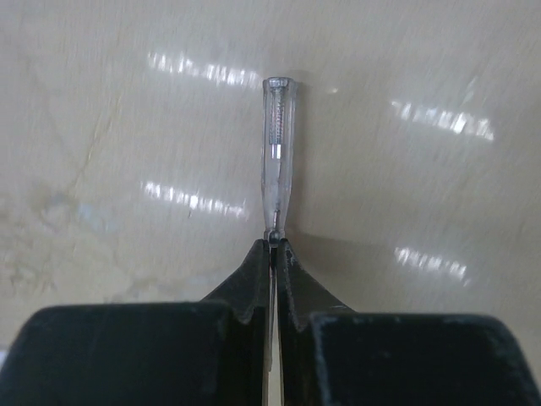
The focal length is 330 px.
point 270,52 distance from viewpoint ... 13.9 cm
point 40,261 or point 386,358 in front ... point 386,358
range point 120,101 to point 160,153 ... 3.1 cm
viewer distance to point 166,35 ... 14.6 cm
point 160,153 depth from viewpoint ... 16.2 cm
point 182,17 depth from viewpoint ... 14.3 cm
